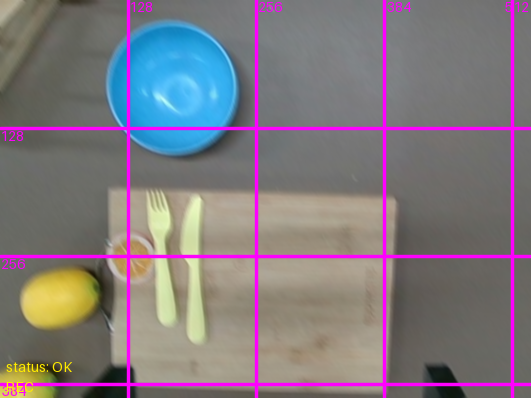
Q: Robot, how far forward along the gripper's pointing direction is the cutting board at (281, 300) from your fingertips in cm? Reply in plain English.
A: In the pointing direction, the distance still to close between the jaws and the cutting board at (281, 300) is 40.1 cm.
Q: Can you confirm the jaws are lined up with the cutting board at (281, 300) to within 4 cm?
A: Nope
